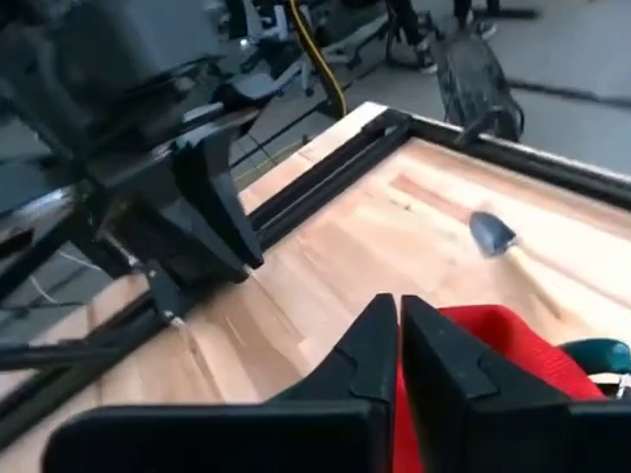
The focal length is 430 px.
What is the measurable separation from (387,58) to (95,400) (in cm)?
304.6

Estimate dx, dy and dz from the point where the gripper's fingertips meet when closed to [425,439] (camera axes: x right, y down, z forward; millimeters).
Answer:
(-2, 20, -28)

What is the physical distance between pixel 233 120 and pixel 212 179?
0.041 m

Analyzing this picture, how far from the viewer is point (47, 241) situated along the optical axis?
85.9cm

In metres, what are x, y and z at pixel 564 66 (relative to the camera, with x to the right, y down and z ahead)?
(1.322, -0.908, 2.108)

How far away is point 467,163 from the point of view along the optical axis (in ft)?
1.728

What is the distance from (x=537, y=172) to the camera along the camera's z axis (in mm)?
451

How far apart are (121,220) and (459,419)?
204 millimetres

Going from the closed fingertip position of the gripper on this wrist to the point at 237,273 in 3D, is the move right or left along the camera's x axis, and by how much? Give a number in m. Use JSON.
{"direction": "left", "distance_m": 0.065}

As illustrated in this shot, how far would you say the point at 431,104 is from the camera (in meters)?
2.317

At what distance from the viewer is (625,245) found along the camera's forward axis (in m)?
0.348

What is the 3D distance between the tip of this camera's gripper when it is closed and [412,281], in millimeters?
338

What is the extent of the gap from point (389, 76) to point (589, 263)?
2.721 meters

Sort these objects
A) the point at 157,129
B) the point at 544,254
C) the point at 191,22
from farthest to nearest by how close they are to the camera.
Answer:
the point at 544,254, the point at 157,129, the point at 191,22

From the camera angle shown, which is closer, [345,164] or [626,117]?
[345,164]

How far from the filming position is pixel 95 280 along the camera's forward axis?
2.483 meters

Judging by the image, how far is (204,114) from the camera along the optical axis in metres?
0.248

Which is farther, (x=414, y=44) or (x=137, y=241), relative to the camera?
(x=414, y=44)

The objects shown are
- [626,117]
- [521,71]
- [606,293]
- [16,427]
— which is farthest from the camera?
[521,71]

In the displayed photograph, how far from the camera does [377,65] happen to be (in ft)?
10.048

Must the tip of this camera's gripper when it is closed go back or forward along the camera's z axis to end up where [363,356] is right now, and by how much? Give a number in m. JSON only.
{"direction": "back", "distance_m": 0.037}

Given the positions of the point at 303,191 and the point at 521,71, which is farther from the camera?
the point at 521,71

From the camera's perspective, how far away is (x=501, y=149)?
50.2 cm

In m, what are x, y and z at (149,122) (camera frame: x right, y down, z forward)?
(-0.083, -0.057, 0.224)

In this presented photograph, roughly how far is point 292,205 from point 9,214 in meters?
0.448

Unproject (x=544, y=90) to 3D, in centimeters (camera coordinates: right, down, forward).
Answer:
(116.8, -74.9, 203.6)

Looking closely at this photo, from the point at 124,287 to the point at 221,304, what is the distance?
218 mm
